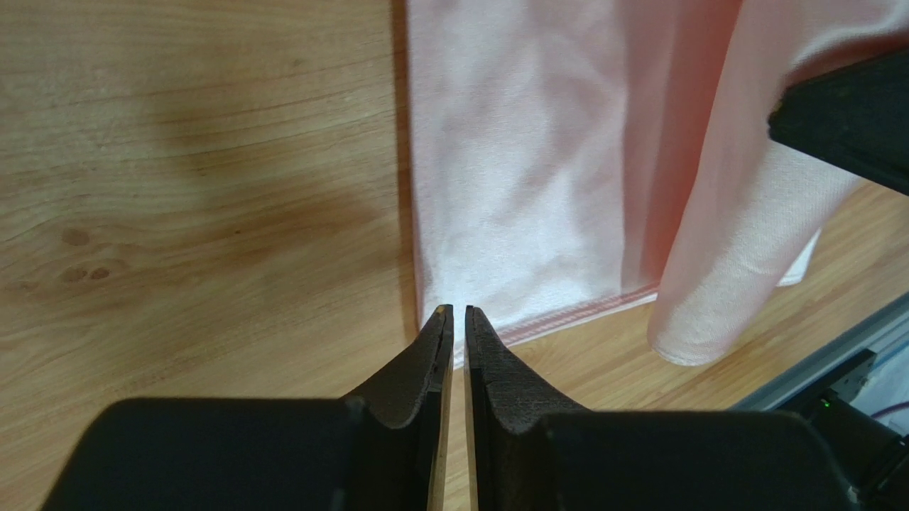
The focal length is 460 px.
### Robot, is the pink cloth located at (611, 189) under 13cm from your finger tips? True or false?
true

